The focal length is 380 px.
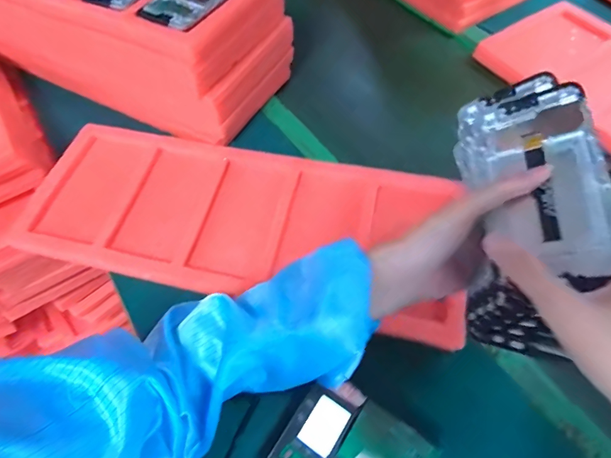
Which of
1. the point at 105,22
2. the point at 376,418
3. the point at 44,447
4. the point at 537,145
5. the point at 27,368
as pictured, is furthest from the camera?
the point at 105,22

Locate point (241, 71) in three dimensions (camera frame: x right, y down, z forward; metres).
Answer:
(-0.089, -0.213, 0.518)

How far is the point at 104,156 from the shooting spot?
1.759 feet

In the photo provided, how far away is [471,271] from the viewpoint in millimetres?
315

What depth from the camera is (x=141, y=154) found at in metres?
0.54

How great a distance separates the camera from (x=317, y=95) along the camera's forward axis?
0.99 metres

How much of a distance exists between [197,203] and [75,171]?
191 mm

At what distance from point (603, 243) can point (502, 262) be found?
0.07 metres

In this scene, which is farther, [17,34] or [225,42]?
[17,34]

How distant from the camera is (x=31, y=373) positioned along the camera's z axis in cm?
23.4

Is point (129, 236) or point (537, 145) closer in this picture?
point (537, 145)

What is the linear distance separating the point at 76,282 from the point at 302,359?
1.644 ft

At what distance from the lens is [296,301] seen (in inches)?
11.71

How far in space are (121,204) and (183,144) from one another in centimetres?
12.6

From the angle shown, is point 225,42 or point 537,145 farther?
point 225,42

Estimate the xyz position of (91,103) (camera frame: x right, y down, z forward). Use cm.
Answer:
(-38.2, -22.3, 66.4)

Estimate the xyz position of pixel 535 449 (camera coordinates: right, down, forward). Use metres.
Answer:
(0.213, 0.205, 0.365)

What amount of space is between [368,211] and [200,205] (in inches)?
8.49

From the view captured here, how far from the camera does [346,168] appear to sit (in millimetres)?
526

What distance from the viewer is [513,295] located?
0.28m

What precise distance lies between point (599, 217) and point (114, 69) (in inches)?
24.58

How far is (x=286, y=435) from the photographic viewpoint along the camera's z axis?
34.6cm

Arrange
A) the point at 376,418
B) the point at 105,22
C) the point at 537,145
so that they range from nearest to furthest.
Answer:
the point at 537,145 → the point at 376,418 → the point at 105,22
